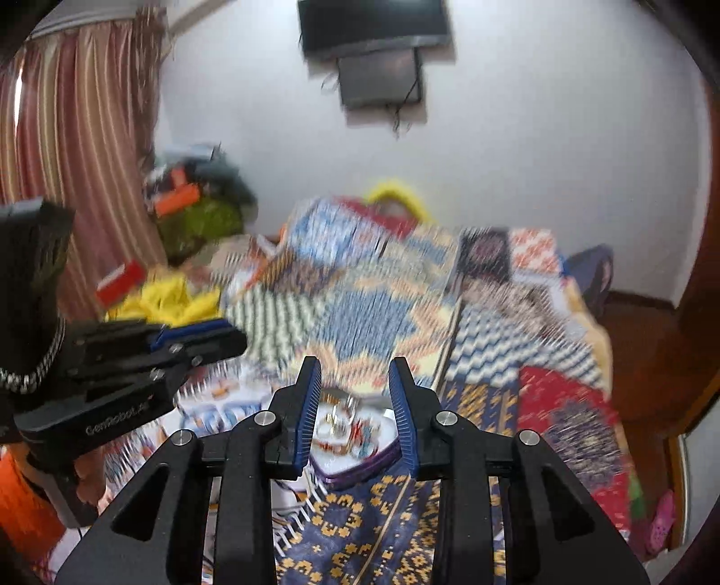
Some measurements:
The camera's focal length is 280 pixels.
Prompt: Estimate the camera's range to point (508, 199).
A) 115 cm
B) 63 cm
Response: A) 115 cm

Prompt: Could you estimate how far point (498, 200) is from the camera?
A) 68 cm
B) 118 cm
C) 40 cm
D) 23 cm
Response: B) 118 cm

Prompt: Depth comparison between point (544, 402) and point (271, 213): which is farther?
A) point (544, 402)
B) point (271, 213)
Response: B) point (271, 213)

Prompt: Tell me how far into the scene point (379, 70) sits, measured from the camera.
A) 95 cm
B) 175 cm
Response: A) 95 cm

